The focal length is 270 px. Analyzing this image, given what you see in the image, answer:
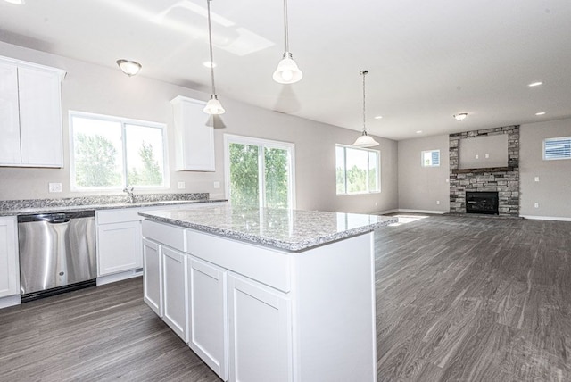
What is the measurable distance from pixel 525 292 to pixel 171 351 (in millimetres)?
3283

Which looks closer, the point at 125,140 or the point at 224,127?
the point at 125,140

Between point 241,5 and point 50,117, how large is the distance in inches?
97.1

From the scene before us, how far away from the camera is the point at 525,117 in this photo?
6988 millimetres

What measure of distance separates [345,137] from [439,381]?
7.08 meters

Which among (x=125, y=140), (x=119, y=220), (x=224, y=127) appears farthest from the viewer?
(x=224, y=127)

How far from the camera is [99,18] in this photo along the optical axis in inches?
103

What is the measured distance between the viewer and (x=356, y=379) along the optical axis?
139 centimetres

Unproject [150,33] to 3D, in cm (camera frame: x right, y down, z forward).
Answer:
(-144, -167, 290)

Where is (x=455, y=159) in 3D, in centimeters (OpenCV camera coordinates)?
(563, -105, 906)

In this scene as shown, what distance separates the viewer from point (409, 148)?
33.4ft

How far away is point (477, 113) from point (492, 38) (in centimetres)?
413

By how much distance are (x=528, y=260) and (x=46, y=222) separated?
5929mm

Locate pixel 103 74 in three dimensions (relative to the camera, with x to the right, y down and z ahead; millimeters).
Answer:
(-2442, -1566, 3680)

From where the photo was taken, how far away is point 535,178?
25.5ft

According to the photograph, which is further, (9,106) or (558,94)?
(558,94)

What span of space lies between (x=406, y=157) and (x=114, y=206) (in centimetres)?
971

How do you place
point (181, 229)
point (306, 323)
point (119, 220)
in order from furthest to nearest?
point (119, 220) > point (181, 229) > point (306, 323)

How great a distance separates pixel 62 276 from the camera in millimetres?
2969

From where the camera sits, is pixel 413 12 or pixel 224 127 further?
pixel 224 127

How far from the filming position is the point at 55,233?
289 centimetres

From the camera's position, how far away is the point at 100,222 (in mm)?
3170

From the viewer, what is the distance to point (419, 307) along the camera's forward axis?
247cm
